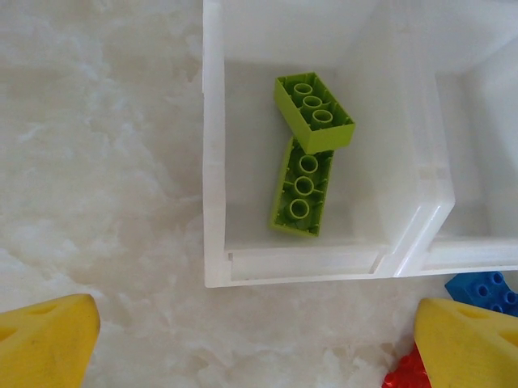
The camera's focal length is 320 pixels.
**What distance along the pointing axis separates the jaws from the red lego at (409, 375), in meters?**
Still 0.066 meters.

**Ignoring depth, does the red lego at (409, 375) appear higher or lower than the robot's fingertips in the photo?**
The red lego at (409, 375) is lower in the photo.

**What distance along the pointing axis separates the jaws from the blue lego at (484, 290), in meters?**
Still 0.105 meters.

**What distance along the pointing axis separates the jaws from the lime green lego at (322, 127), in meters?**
Still 0.136 meters.

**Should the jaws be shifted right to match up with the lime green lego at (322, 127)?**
yes

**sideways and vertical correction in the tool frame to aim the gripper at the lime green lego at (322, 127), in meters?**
The gripper should go 0.043 meters right and 0.022 meters up.

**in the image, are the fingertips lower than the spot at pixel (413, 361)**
No.

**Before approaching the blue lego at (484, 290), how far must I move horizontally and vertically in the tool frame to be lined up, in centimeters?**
The alignment correction needed for the blue lego at (484, 290) in the end effector's frame is 16.3 centimeters right and 8.7 centimeters down.

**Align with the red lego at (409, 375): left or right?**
Right!

